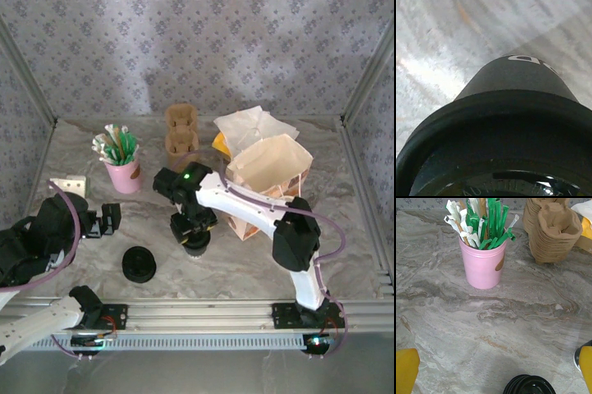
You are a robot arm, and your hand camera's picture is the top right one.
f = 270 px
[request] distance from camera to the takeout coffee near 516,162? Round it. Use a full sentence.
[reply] The camera sees the takeout coffee near 516,162 at a depth of 7 cm.
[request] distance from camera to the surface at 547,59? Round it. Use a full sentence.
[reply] The camera sees the surface at 547,59 at a depth of 18 cm.
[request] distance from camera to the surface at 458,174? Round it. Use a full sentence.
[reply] The camera sees the surface at 458,174 at a depth of 7 cm.
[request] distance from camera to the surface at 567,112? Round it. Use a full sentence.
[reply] The camera sees the surface at 567,112 at a depth of 8 cm.
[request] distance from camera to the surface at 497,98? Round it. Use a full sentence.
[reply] The camera sees the surface at 497,98 at a depth of 8 cm.
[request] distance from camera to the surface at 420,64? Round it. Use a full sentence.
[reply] The camera sees the surface at 420,64 at a depth of 19 cm.
